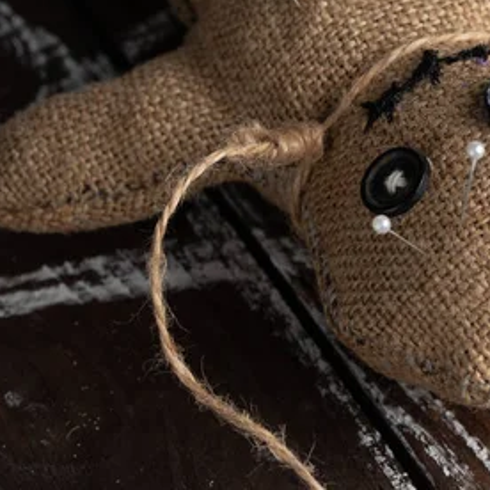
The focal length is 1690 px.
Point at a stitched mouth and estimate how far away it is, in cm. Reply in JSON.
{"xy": [421, 77], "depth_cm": 35.1}
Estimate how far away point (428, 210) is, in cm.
33.9
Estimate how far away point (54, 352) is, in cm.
38.9
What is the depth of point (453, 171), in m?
0.34
